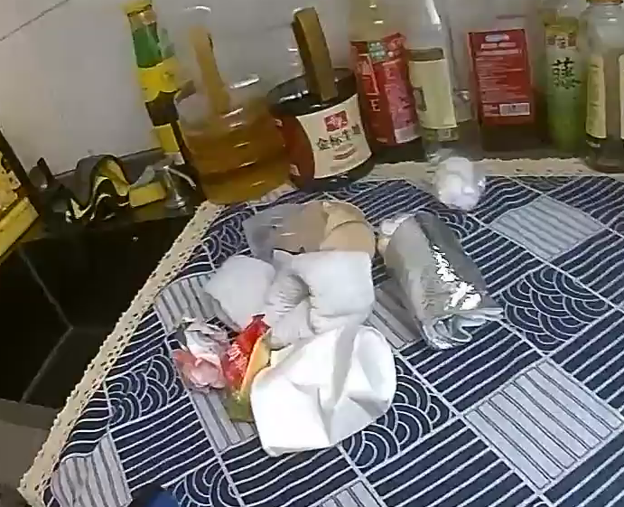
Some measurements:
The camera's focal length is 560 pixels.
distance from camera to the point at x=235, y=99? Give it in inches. approx. 23.9 inches
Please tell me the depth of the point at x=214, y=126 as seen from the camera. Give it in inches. approx. 24.3 inches
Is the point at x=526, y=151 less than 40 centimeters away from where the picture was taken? no
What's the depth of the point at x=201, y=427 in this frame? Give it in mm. approx. 392 millimeters
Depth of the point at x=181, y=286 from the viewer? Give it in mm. approx. 541 millimeters
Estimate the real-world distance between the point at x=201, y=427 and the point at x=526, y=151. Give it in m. approx. 0.436 meters
